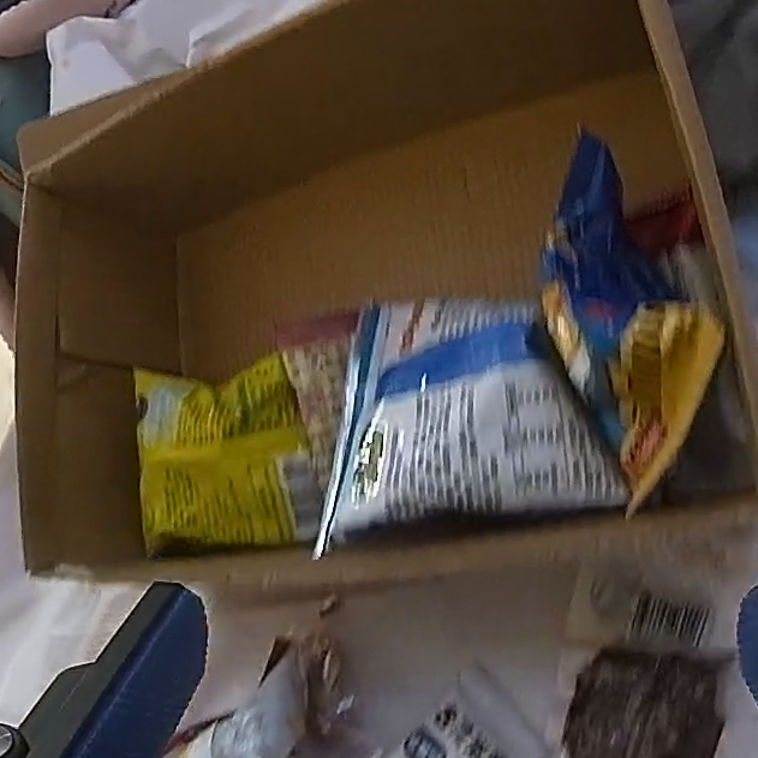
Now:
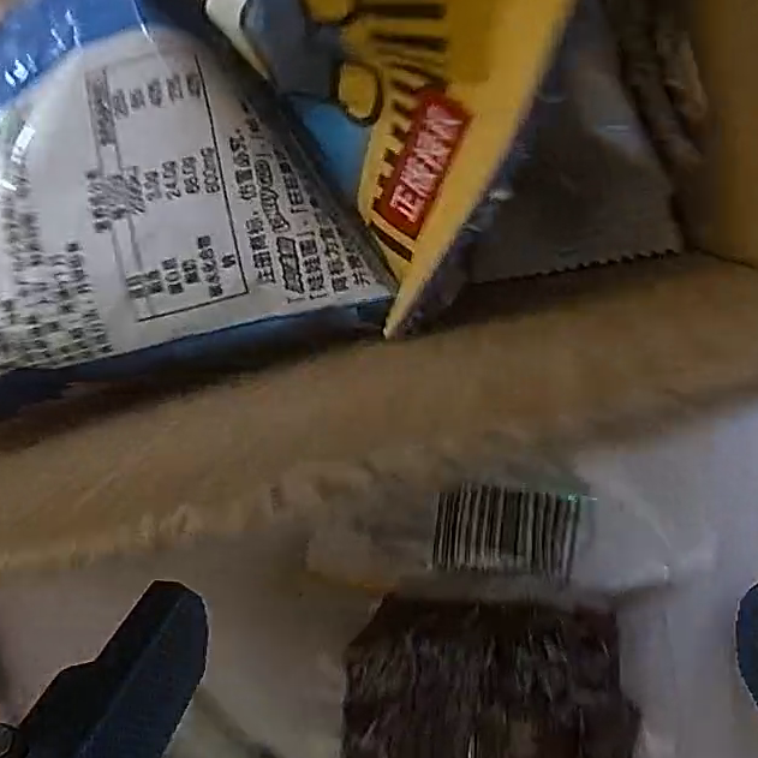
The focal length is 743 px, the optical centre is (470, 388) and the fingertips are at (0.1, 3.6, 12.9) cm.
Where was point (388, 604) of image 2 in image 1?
[602, 652]
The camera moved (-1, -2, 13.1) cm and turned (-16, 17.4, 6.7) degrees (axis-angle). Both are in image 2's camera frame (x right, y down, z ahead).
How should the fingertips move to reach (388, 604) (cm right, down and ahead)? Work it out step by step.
In image 1: (602, 652)
Lens distortion: large, but it mostly cancels out here
Corrected for the turn = (602, 652) rotated by (16, -17.4, -6.7) degrees = (389, 429)
Shift in y = 429 - 604 = -175 px
Pixels from centre = 429 - 388 = 41 px
Depth = (focal length * move down - pixels from centre * move ahead) / shift = (743 * (-2) - 41 * 13.1) / (-175) = (-1486 - 537.1) / (-175) = -2023.1 / (-175) = 11.6 cm
Right of the camera = (x - centre x) * depth / focal length = (388 - 470) * 11.6 / 743 = -1.3 cm
Down from the camera = (y - centre y) * depth / focal length = (604 - 388) * 11.6 / 743 = 3.4 cm
Offset = (right, down, depth) - fingertips = (-1.3, 3.4, 11.6) - (0.1, 3.6, 12.9) = (-1.4, -0.2, -1.3) cm
Is that point where the fingertips would close? yes
